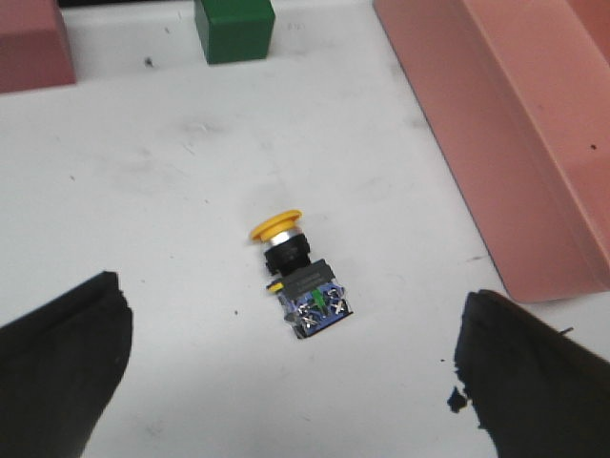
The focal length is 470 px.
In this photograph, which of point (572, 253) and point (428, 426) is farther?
point (428, 426)

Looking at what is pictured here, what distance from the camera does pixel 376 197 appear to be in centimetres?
35.2

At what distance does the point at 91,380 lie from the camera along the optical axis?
0.278 feet

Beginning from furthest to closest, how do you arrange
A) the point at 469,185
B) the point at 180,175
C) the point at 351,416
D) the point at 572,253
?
the point at 469,185 > the point at 180,175 > the point at 351,416 > the point at 572,253

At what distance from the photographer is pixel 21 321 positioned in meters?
0.07

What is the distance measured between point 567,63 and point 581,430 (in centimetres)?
46.7

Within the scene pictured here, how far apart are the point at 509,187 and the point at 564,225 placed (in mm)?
47

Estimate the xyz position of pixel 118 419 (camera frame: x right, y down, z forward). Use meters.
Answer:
(-0.105, 0.118, 0.264)

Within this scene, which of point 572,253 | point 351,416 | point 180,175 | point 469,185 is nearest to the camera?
point 572,253

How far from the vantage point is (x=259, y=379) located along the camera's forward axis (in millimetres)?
288

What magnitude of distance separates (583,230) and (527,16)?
29.7 centimetres

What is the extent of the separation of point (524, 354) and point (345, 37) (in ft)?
1.21

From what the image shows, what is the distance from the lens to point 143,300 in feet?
0.95

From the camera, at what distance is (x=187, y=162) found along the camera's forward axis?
331 mm

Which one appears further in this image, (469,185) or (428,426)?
(469,185)

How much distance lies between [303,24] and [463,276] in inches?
9.70

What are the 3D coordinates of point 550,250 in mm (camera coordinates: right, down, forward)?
(149, 26, 287)

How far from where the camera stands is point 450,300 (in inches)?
13.12

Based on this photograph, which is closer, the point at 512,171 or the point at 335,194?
the point at 512,171

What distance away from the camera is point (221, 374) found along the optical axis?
284 mm

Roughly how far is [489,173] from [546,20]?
24.4 cm

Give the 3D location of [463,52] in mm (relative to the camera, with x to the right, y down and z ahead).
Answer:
(106, -105, 317)

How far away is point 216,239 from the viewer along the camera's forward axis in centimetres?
31.5
